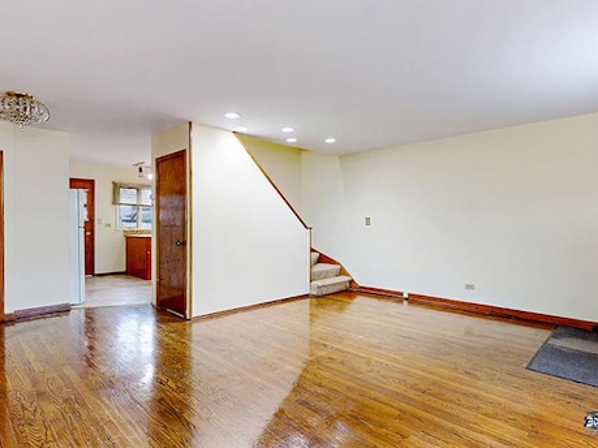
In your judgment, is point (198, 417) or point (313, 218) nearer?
point (198, 417)

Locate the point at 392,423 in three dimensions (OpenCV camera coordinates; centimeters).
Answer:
(55, 119, 231)

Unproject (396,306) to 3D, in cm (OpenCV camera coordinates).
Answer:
(137, 117, 548)

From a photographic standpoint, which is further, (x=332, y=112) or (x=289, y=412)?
(x=332, y=112)

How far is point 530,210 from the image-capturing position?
16.1ft

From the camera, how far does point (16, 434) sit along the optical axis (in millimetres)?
2052

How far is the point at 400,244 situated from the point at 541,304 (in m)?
1.97

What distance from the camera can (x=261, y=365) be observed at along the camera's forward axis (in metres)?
3.18

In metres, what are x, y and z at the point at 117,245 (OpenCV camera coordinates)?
(-4.04, 0.48, 8.21)

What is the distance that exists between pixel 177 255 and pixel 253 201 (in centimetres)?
126

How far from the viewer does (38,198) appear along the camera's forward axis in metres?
4.61

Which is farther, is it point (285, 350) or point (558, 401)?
point (285, 350)

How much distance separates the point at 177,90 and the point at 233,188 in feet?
5.86

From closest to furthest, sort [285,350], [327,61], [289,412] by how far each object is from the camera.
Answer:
[289,412], [327,61], [285,350]

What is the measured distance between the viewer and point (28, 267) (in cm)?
454

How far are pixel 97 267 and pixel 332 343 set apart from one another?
622 centimetres

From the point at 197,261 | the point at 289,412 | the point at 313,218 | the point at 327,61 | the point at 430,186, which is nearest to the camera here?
the point at 289,412

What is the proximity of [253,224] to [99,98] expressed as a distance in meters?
2.46

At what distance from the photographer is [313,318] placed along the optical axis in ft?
15.6

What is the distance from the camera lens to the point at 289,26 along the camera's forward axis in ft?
7.57

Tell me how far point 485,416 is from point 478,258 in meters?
3.25

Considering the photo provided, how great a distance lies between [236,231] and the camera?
16.5ft

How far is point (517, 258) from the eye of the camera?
5005mm
